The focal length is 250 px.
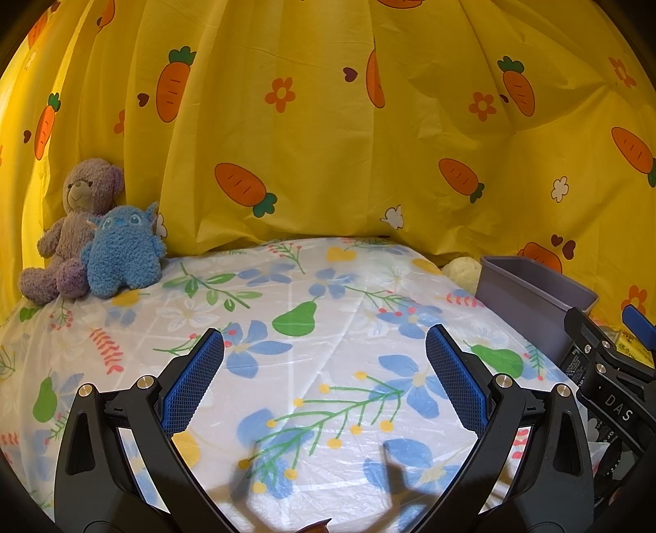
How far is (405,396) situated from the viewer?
0.223 meters

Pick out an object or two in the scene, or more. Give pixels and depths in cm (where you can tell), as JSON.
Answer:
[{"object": "yellow carrot-print curtain", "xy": [328, 123], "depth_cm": 43.3}, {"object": "blue plush toy", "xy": [121, 254], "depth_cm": 35.8}, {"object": "purple teddy bear", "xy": [78, 222]}]

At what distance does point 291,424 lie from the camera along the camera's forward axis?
0.192 metres

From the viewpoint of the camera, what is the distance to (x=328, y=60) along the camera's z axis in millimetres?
363

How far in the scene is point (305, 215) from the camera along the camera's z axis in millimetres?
556

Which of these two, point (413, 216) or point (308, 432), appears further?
point (413, 216)

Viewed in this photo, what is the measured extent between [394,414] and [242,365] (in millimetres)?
174

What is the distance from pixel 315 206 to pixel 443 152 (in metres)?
0.368

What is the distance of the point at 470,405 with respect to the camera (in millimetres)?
62

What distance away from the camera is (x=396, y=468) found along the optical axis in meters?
0.149

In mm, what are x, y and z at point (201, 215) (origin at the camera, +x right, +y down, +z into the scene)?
(-258, -96, 476)

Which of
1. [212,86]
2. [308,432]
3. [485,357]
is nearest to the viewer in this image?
[308,432]

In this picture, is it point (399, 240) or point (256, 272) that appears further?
point (399, 240)

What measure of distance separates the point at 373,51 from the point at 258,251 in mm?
485

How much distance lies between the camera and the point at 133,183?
0.423 metres

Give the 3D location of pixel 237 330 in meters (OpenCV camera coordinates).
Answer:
(-0.119, 0.094, 0.318)

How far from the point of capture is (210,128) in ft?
1.403

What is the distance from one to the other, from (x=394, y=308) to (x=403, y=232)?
0.831ft
